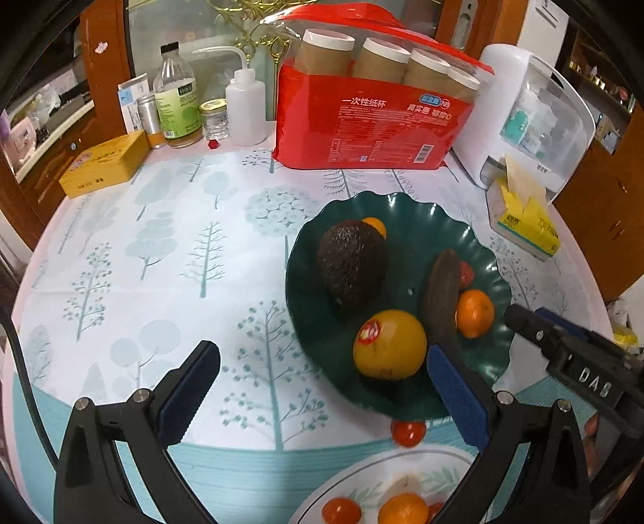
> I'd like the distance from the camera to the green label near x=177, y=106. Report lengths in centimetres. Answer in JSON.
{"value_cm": 27.7}
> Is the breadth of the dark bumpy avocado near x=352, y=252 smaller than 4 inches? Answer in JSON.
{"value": true}
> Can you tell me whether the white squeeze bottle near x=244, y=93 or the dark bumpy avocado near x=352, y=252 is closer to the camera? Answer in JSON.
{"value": "dark bumpy avocado"}
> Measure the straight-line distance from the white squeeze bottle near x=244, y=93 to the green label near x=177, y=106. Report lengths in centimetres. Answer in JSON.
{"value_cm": 11.7}
